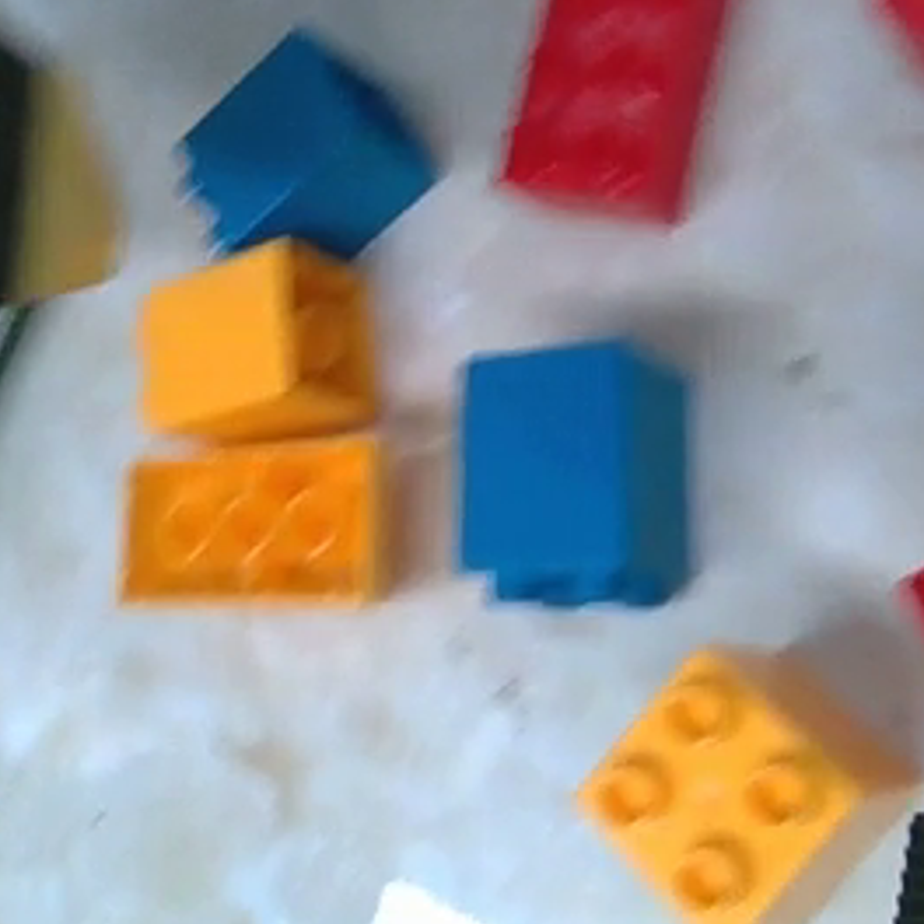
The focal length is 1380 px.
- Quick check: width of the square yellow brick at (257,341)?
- 4.8 cm
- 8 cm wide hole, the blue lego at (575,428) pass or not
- Yes.
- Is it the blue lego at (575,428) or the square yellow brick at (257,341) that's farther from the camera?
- The square yellow brick.
